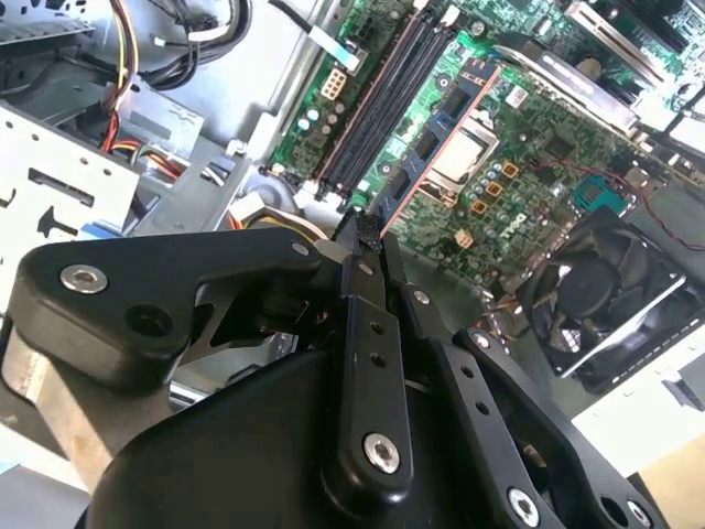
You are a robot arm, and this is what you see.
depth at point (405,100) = 31.0 cm
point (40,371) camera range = 6.7 cm
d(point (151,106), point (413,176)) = 20.0 cm
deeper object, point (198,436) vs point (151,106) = Point (151,106)
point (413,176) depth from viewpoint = 16.4 cm
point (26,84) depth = 23.6 cm
